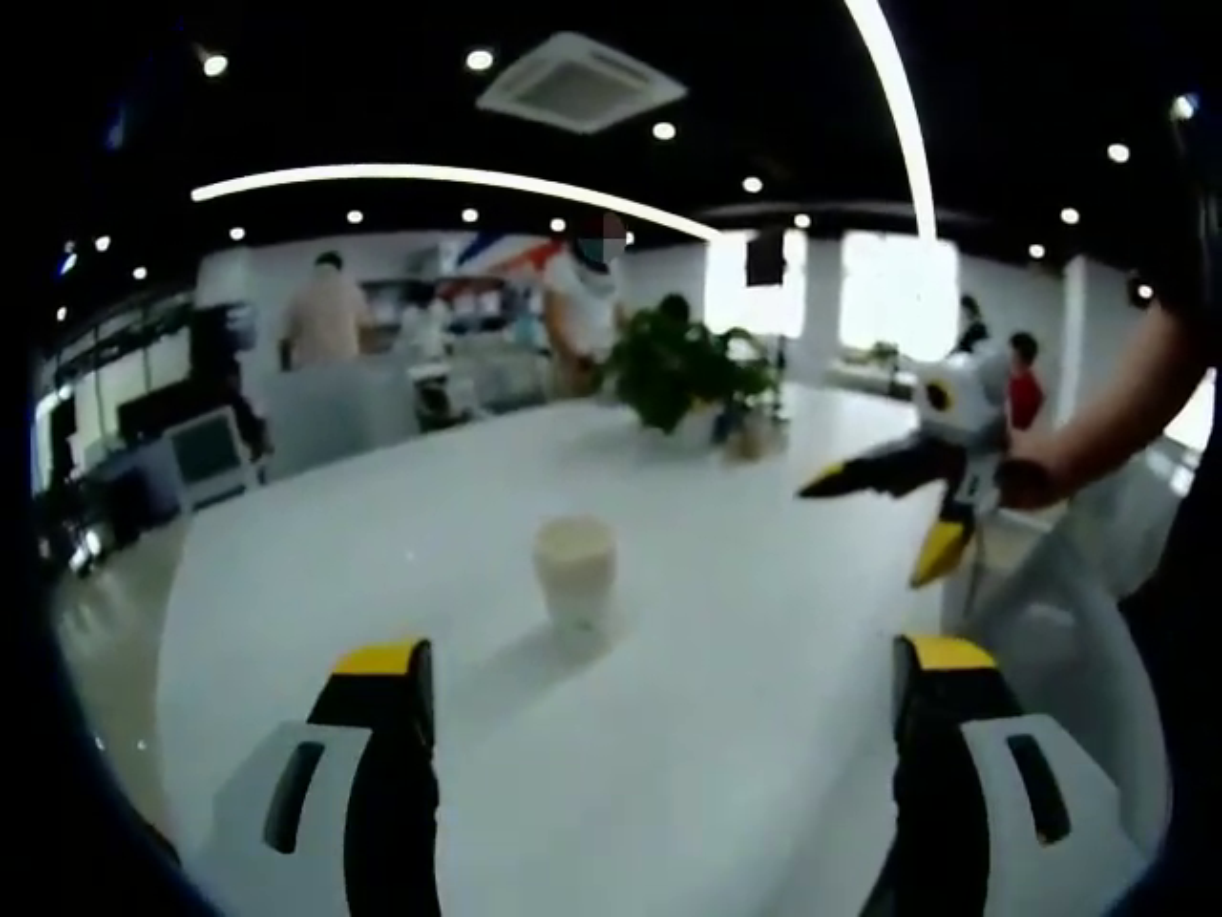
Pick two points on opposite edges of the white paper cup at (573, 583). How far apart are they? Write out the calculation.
Real size: about 5.9 cm
Edges: (540, 585), (613, 581)
Size in pixels = sqrt((613 - 540)^2 + (585 - 581)^2) = 73 px
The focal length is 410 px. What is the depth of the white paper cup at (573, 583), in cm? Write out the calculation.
Depth = focal length * real size / size in pixels = 410 * 5.9 / 73 = 33.1 cm
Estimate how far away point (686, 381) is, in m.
0.783
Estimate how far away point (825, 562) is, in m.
0.480
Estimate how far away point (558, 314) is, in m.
1.411
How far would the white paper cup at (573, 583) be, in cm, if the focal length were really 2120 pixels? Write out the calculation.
Depth = focal length * real size / size in pixels = 2120 * 5.9 / 73 = 171.3 cm
